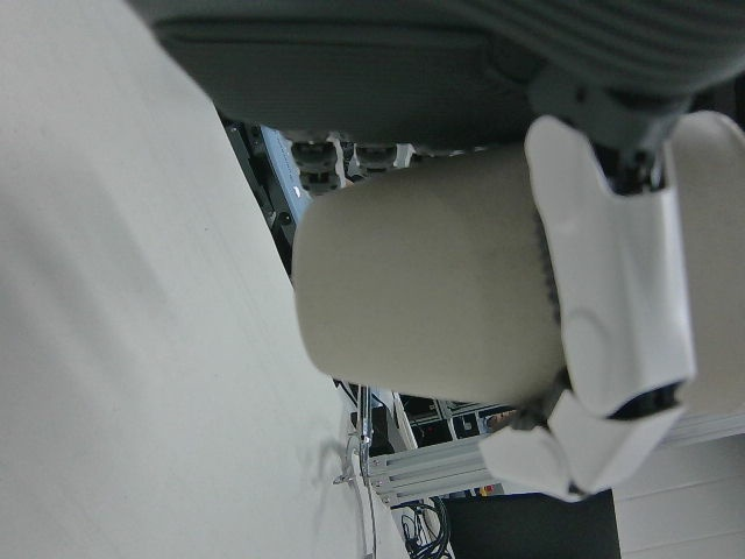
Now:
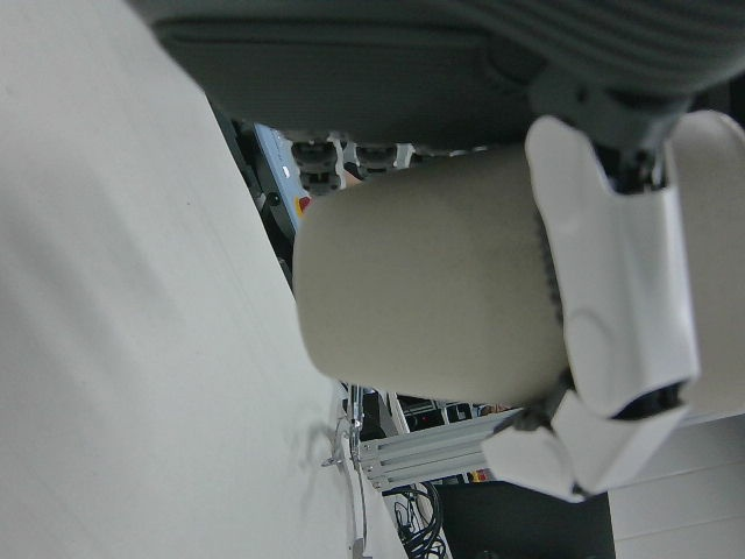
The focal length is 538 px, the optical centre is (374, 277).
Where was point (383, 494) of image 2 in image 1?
[391, 508]
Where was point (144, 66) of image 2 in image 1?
[165, 96]
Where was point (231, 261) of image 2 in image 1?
[246, 282]
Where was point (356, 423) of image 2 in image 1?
[366, 439]
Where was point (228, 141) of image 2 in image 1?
[241, 162]
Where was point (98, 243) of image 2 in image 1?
[124, 272]
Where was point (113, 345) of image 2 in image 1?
[139, 370]
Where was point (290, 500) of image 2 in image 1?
[303, 517]
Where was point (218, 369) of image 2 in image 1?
[235, 390]
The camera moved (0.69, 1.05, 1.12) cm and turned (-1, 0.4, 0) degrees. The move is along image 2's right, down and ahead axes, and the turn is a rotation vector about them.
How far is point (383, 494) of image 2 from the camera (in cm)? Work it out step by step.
Match in image 1: (391, 508)
Lens distortion: small
With the camera's turn undone = (391, 508) rotated by (1, -0.4, 0) degrees = (387, 497)
Parallax in x = 387 - 383 = 4 px, too small to triangulate
Depth ≈ 76.4 cm
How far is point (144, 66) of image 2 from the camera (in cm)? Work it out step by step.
Match in image 1: (165, 96)
Lens distortion: small
With the camera's turn undone = (165, 96) rotated by (1, -0.4, 0) degrees = (159, 85)
Parallax in y = 85 - 66 = 19 px
Pixels from centre = 85 - 277 = -192 px
Depth = (focal length × move down - pixels from centre × move ahead) / parallax = (538 × 1.05 - (-192) × 1.12) / 19 = (564.9 - (-215.04)) / 19 = 779.94 / 19 = 41.0 cm
